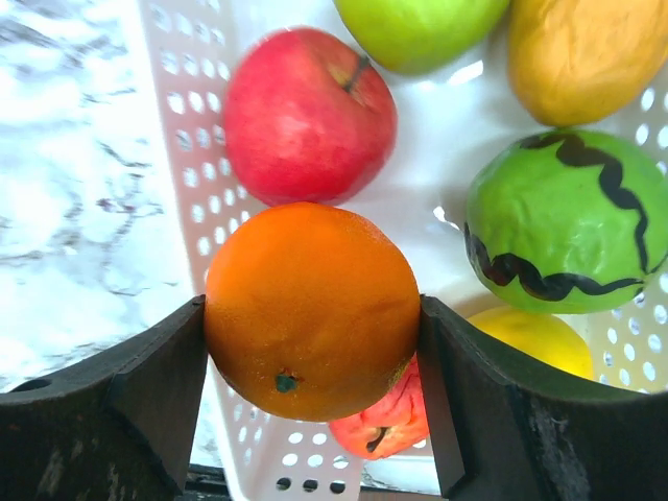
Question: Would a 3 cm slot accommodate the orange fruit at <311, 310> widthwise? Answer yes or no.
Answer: no

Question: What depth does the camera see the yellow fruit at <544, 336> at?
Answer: 19.6 cm

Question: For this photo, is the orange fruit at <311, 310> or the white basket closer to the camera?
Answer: the orange fruit

